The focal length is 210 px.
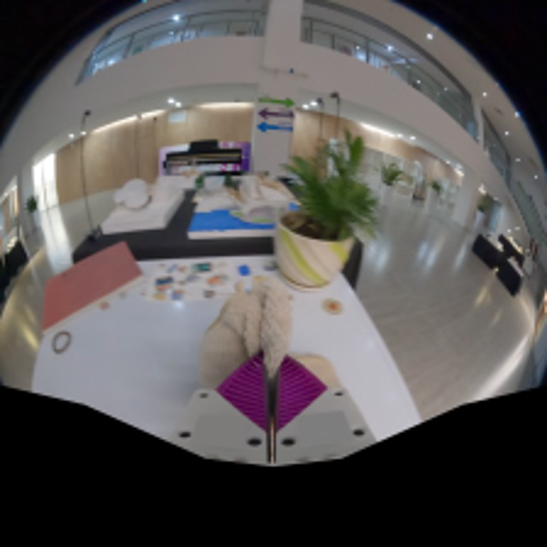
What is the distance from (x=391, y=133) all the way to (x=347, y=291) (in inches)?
257.69

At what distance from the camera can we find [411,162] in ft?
17.301

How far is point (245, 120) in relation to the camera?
14.006ft

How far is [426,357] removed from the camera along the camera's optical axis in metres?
1.239

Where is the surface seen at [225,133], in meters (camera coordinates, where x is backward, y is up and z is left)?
(-4.371, 3.454, 1.187)

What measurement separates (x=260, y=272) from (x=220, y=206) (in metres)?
0.504

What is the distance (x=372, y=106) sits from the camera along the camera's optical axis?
2.673m

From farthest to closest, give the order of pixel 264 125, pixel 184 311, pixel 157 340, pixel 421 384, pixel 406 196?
pixel 406 196 → pixel 264 125 → pixel 421 384 → pixel 184 311 → pixel 157 340

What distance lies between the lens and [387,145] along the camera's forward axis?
16.397 ft

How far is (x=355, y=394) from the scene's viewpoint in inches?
11.71

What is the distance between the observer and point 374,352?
36.9 centimetres

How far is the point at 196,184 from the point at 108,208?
3.674 m

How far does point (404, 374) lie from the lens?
1.139 meters

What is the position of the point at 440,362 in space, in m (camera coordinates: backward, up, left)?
(-1.180, -0.720, -1.335)

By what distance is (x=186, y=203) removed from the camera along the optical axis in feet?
3.379

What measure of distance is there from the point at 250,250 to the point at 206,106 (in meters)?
5.253

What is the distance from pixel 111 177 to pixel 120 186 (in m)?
0.466

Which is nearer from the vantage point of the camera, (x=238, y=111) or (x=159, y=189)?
(x=159, y=189)

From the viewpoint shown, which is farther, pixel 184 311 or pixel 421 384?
pixel 421 384

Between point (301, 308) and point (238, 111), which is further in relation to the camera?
point (238, 111)

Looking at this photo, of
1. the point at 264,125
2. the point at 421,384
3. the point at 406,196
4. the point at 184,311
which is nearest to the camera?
the point at 184,311

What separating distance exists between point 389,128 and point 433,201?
8.161 ft

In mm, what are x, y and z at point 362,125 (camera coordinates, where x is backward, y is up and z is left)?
(-4624, 4204, -2540)
